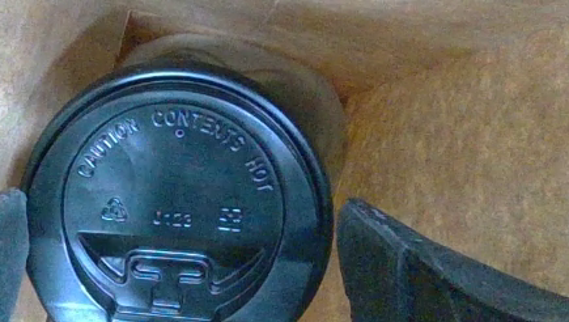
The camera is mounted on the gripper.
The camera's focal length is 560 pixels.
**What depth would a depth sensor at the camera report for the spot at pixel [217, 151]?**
5.9 inches

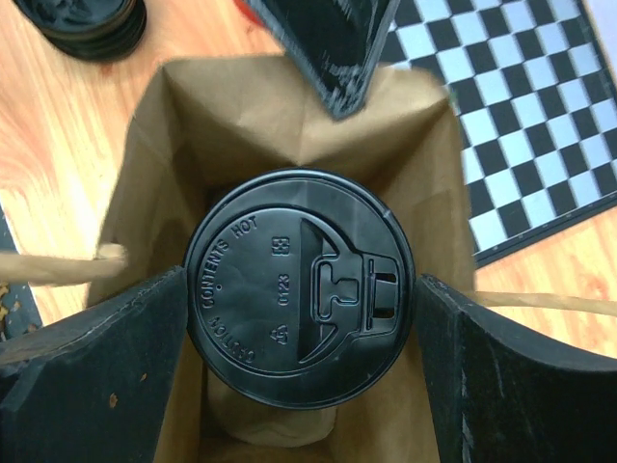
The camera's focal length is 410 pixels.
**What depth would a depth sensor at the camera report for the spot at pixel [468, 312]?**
3.9 inches

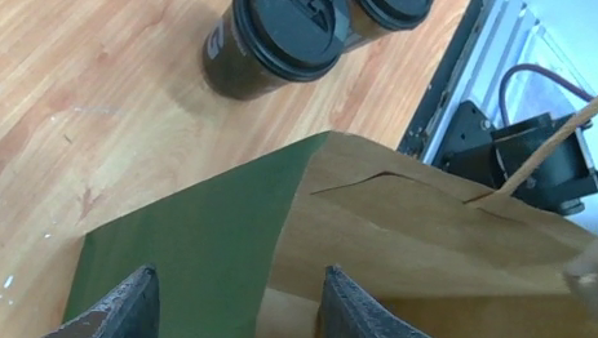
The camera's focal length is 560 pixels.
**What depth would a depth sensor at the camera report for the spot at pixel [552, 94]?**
30.3 inches

